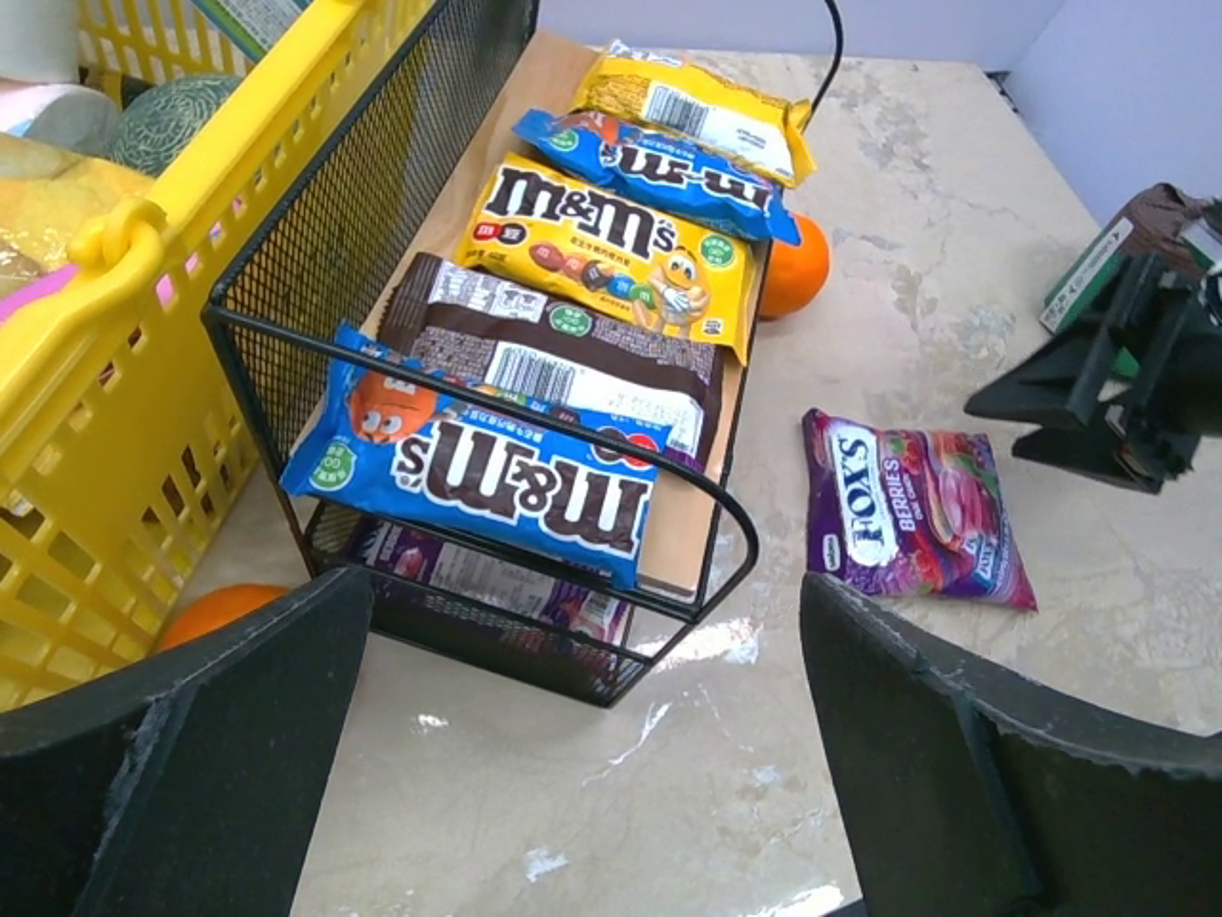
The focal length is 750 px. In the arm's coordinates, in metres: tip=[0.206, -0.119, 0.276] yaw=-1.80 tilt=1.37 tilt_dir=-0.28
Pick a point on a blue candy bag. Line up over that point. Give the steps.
Blue candy bag: at (659, 170)
Going straight down, the gripper lands at: (482, 770)
Gap right in the image ≈ 0.045 m
Gap up in the image ≈ 0.226 m
Image right, in the arm's axes = (cos(yaw), sin(yaw)) = (cos(-1.80), sin(-1.80)) = (-0.227, -0.974)
Image up, in the arm's axes = (-sin(yaw), cos(yaw)) = (0.974, -0.227)
Move = gap right × image right + gap up × image up = 0.045 × (-0.227, -0.974) + 0.226 × (0.974, -0.227) = (0.210, -0.095) m
Goal = tip + move = (0.206, -0.119) + (0.210, -0.095) = (0.416, -0.214) m
Distance to move = √(0.210² + (-0.095)²) = 0.230 m
Lined up to begin with (within 0.02 m)? 0.230 ≥ 0.02, so no
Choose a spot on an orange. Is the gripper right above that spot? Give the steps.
Orange: at (799, 268)
Going straight down, the gripper lands at: (482, 770)
Gap right in the image ≈ 0.185 m
Gap up in the image ≈ 0.321 m
Image right, in the arm's axes = (cos(yaw), sin(yaw)) = (cos(-1.80), sin(-1.80)) = (-0.227, -0.974)
Image up, in the arm's axes = (-sin(yaw), cos(yaw)) = (0.974, -0.227)
Move = gap right × image right + gap up × image up = 0.185 × (-0.227, -0.974) + 0.321 × (0.974, -0.227) = (0.271, -0.253) m
Goal = tip + move = (0.206, -0.119) + (0.271, -0.253) = (0.477, -0.372) m
Distance to move = √(0.271² + (-0.253)²) = 0.371 m
Lined up (within 0.02 m)? 0.371 ≥ 0.02, so no
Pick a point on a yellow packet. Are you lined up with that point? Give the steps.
Yellow packet: at (634, 262)
Going straight down, the gripper lands at: (482, 770)
Gap right in the image ≈ 0.034 m
Gap up in the image ≈ 0.174 m
Image right, in the arm's axes = (cos(yaw), sin(yaw)) = (cos(-1.80), sin(-1.80)) = (-0.227, -0.974)
Image up, in the arm's axes = (-sin(yaw), cos(yaw)) = (0.974, -0.227)
Move = gap right × image right + gap up × image up = 0.034 × (-0.227, -0.974) + 0.174 × (0.974, -0.227) = (0.162, -0.073) m
Goal = tip + move = (0.206, -0.119) + (0.162, -0.073) = (0.368, -0.192) m
Distance to move = √(0.162² + (-0.073)²) = 0.178 m
Lined up (within 0.02 m)? 0.178 ≥ 0.02, so no
